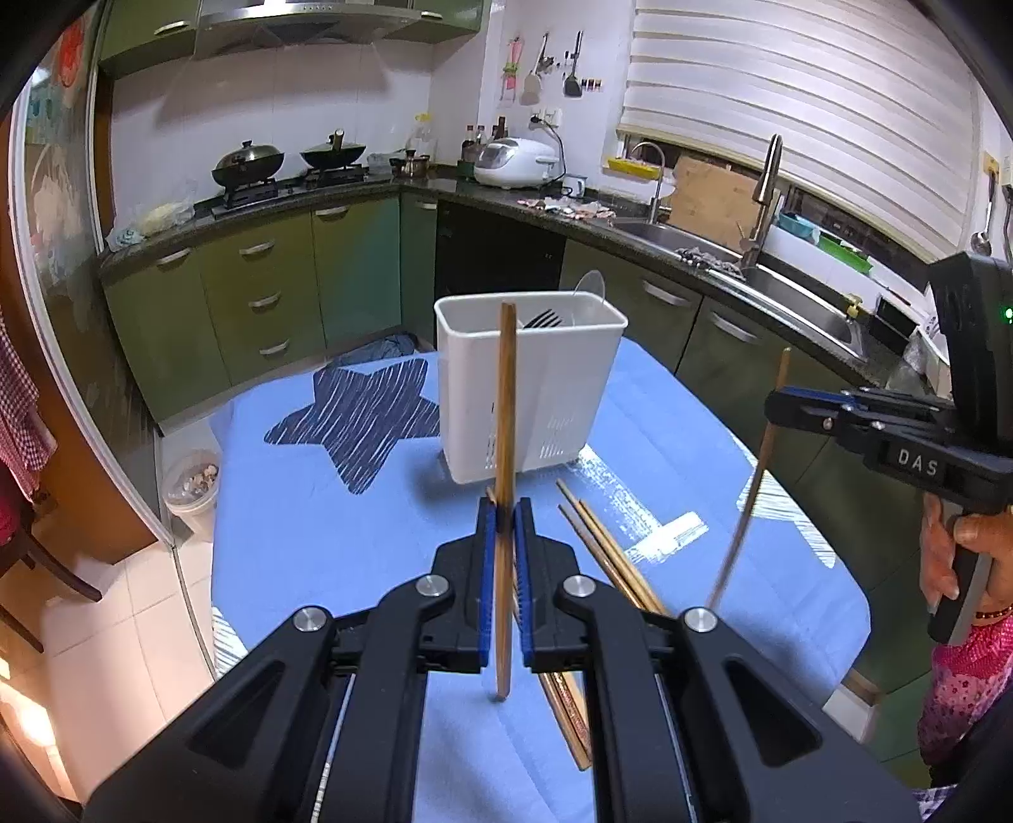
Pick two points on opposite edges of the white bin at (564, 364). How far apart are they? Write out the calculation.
Physical size ≈ 16.4 cm
Edges: (530, 291), (538, 468)
Apparent size = sqrt((538 - 530)^2 + (468 - 291)^2) = 177 px
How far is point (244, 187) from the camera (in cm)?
114.4
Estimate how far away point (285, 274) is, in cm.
129.0
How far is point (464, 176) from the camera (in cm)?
156.0
